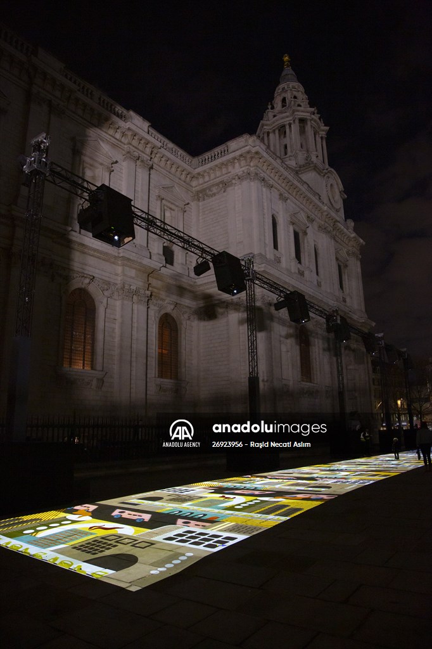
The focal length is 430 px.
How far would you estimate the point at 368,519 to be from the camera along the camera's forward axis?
651 cm

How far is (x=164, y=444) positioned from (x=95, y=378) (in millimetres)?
5111

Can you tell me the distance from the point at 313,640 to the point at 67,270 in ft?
64.9

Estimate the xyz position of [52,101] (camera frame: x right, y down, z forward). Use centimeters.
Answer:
(-823, -1122, 2136)

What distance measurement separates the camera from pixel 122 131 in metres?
24.9

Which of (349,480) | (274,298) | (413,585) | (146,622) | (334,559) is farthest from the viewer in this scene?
(274,298)

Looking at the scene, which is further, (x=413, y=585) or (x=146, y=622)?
(x=413, y=585)

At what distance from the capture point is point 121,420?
63.7 ft

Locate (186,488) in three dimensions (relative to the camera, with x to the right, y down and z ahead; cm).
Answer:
(-72, 401, 1038)

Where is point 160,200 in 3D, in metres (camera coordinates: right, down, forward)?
(-3.55, -7.93, 27.22)

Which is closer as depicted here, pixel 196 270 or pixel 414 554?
pixel 414 554

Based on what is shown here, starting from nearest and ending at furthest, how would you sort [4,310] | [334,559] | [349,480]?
1. [334,559]
2. [349,480]
3. [4,310]

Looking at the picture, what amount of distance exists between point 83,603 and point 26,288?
7.56 metres

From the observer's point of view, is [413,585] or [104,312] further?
[104,312]

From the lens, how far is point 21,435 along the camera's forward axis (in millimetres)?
8508

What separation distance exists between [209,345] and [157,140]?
13.4 metres

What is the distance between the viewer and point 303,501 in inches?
327

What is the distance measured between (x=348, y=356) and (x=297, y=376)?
11244mm

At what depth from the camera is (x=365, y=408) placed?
37.0 m

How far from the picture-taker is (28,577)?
416 centimetres

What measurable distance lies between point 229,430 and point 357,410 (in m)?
19.3

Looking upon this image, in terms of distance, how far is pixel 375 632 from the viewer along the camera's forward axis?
292cm

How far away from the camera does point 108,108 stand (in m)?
24.3
